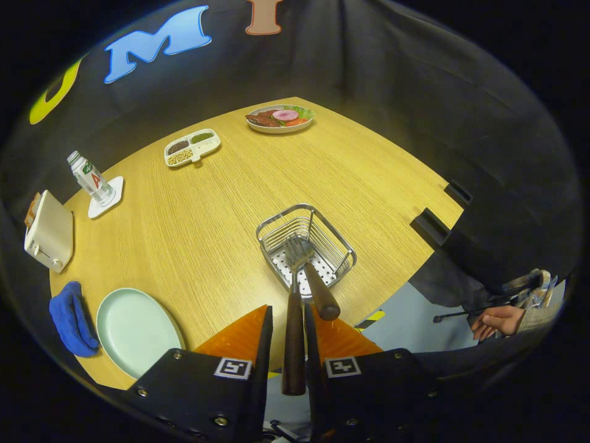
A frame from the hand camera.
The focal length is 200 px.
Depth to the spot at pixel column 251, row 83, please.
roughly 55.7 centimeters
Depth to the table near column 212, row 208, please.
roughly 33.1 centimeters
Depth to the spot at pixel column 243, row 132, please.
roughly 51.3 centimeters
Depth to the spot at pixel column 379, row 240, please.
roughly 27.7 centimeters
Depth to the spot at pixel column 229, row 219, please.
roughly 31.4 centimeters
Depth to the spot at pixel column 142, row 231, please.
roughly 30.7 centimeters
